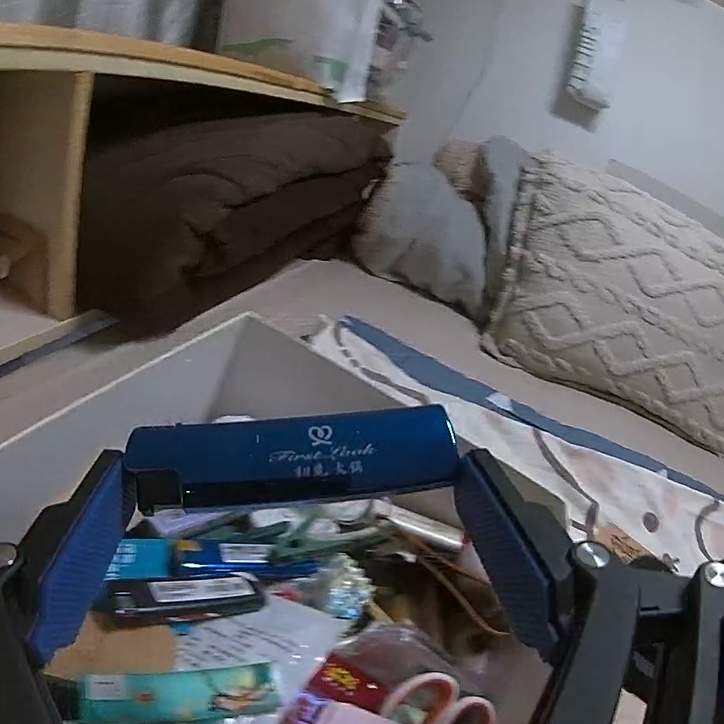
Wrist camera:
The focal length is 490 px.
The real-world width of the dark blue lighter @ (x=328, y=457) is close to 0.020 m.
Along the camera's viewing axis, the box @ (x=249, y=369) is 0.341 m out.
